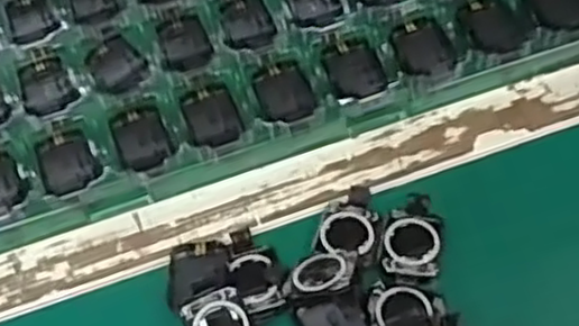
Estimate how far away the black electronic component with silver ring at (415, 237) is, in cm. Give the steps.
Opposite edges: (416, 194), (416, 279)
Physical size ≈ 4.7 cm
Size in pixels = 279 − 194 = 85 px
Focal length ≈ 800 px
Depth = focal length × physical size ÷ size in pixels = 800 × 4.7 ÷ 85 = 44.2 cm
